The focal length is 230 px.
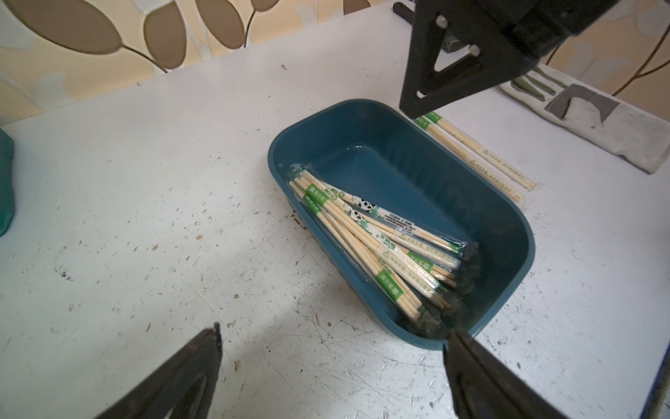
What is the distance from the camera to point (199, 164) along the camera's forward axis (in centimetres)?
31.7

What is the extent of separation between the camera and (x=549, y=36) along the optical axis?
96 millimetres

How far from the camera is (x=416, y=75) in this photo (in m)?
0.151

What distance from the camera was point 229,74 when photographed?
434mm

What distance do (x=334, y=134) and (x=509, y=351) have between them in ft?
0.966

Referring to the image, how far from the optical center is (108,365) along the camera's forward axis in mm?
198

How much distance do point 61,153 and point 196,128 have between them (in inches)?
6.94

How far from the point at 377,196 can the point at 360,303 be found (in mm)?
126

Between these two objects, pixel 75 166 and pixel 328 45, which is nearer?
pixel 75 166

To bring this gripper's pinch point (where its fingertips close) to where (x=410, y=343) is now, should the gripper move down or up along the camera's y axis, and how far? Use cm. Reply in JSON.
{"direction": "down", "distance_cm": 3.5}

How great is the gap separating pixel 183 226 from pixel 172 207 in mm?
32

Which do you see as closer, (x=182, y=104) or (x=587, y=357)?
(x=587, y=357)

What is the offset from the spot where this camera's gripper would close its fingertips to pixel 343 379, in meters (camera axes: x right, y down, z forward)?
(0.008, 0.085, 0.102)

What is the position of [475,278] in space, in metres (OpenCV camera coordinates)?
(0.143, 0.067, 0.238)

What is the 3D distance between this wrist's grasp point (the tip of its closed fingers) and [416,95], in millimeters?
151

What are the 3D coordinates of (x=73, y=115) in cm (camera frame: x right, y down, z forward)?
(-40.7, -13.5, 36.5)

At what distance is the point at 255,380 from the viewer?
196mm

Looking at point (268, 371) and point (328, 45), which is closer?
point (268, 371)

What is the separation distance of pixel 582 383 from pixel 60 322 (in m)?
0.465

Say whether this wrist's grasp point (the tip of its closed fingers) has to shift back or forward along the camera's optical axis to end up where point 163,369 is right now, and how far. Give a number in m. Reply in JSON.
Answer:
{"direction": "back", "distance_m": 0.024}

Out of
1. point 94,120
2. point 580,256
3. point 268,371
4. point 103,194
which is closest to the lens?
point 268,371

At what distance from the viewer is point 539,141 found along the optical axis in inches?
14.16

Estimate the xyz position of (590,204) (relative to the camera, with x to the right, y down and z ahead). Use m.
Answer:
(0.327, -0.004, 0.299)

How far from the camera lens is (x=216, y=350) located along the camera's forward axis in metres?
0.093

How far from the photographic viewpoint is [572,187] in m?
0.314

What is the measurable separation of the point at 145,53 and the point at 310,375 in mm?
553

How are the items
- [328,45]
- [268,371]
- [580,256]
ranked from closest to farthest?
[268,371]
[580,256]
[328,45]
